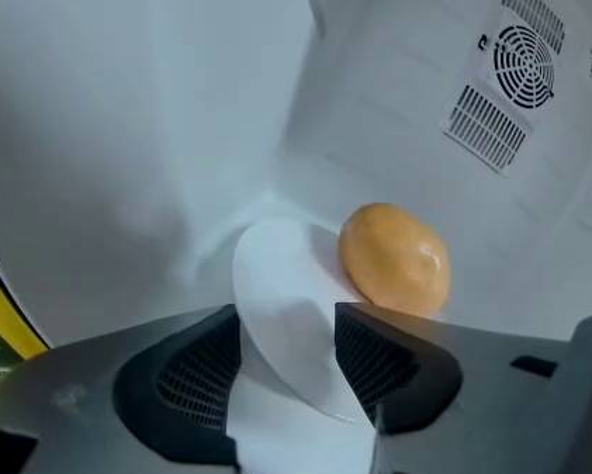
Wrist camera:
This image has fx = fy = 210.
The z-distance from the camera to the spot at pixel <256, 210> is 7.4 inches.
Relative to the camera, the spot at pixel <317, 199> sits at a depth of 8.2 inches.
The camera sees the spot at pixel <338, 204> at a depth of 8.1 inches.
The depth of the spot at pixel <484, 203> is 6.8 inches.
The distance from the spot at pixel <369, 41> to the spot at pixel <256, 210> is 6.9 inches.
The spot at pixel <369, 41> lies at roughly 4.8 inches from the camera.
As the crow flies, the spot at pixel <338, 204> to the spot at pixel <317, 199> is 0.9 inches.
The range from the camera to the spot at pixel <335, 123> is 6.5 inches.
